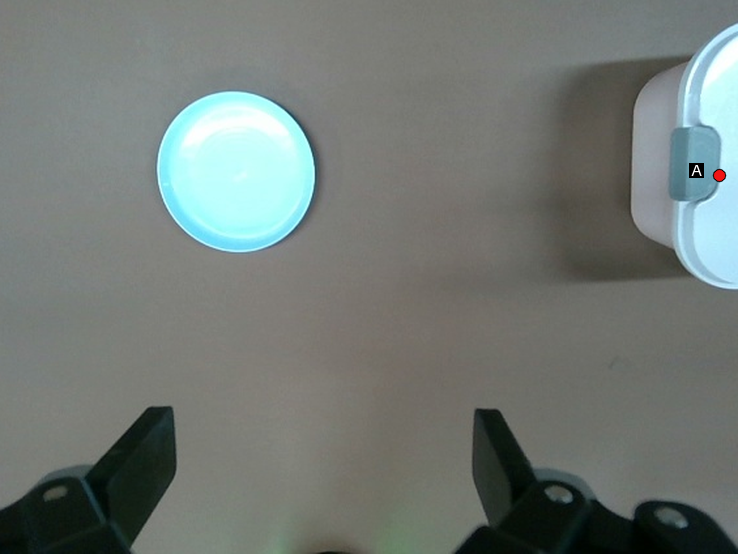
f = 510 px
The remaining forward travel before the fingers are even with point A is 11.2 inches.
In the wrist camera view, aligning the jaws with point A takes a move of 12.9 inches right and 3.9 inches up.
